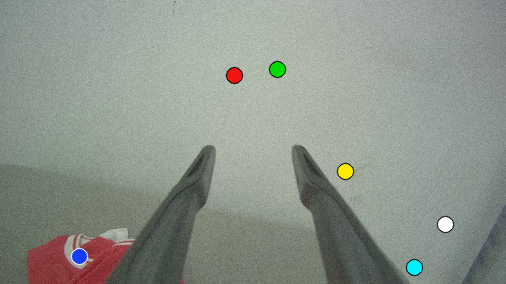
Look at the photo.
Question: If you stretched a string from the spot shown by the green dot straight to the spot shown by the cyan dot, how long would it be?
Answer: 858 millimetres

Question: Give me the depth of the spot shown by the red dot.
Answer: 587 millimetres

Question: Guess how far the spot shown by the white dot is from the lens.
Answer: 628 millimetres

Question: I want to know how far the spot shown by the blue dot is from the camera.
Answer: 248 millimetres

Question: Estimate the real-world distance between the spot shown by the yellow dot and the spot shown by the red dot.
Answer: 466 millimetres

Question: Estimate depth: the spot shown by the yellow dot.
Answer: 616 millimetres

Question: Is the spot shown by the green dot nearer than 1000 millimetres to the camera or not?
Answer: yes

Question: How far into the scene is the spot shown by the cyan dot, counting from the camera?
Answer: 670 millimetres

